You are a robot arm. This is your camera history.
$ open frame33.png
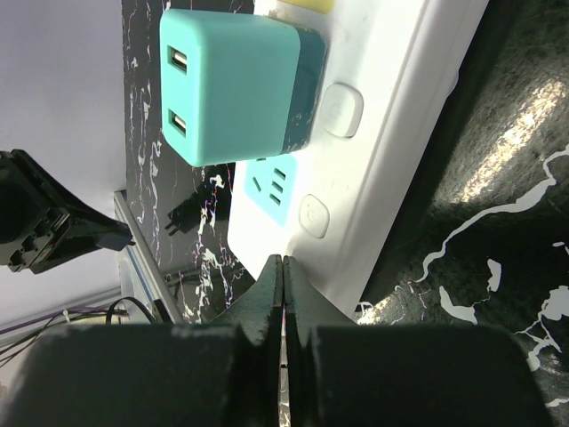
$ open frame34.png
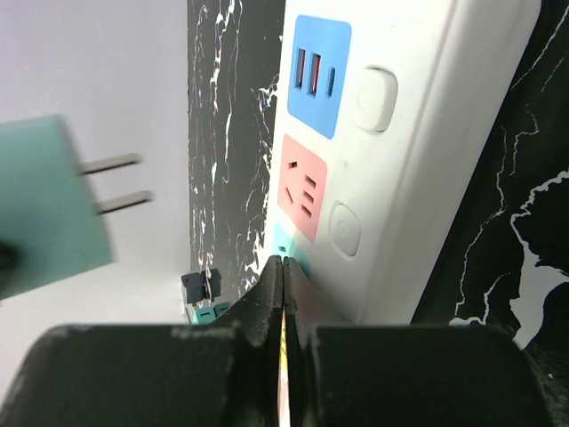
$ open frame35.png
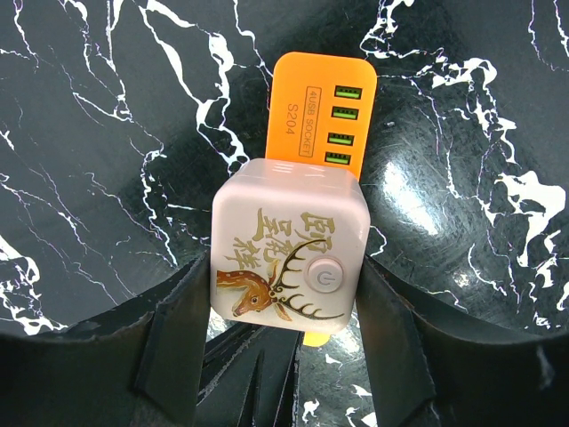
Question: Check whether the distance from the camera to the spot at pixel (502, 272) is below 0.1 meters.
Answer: No

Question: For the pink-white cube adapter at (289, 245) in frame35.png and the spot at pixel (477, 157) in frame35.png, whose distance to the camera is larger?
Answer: Looks like the spot at pixel (477, 157) in frame35.png.

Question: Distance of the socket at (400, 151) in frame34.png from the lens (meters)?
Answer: It's 0.09 meters away.

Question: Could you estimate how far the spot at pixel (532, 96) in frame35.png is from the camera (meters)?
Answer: Maybe 0.18 meters.

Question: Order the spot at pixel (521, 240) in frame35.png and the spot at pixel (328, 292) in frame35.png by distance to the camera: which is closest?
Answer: Looks like the spot at pixel (328, 292) in frame35.png.

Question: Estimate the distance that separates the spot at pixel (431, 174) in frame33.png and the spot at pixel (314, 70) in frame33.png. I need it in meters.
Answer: Roughly 0.06 meters in a straight line.

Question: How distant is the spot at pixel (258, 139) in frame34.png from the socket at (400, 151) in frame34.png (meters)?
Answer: Around 0.17 meters, point to point.

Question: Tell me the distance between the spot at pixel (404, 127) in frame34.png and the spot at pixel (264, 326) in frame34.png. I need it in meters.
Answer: Roughly 0.06 meters in a straight line.

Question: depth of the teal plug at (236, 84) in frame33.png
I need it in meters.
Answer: Looks like 0.09 meters.

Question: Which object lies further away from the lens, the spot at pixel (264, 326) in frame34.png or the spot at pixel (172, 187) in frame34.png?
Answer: I'd go with the spot at pixel (172, 187) in frame34.png.

